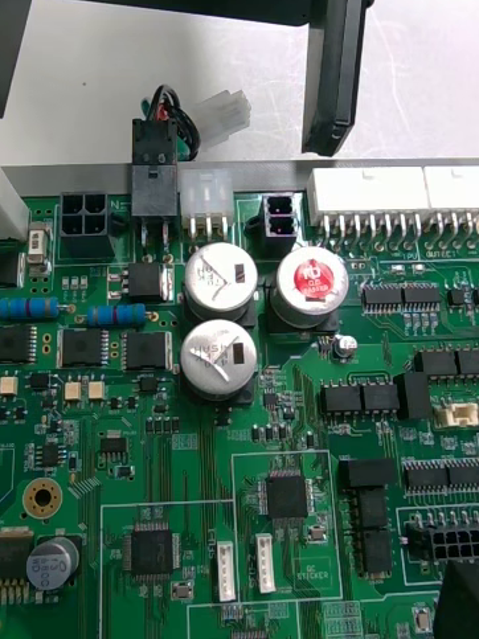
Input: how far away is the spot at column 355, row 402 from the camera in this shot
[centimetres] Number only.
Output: 13.1
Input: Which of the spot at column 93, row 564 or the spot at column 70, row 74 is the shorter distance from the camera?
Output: spot at column 93, row 564
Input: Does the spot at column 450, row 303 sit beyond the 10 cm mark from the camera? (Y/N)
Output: Y
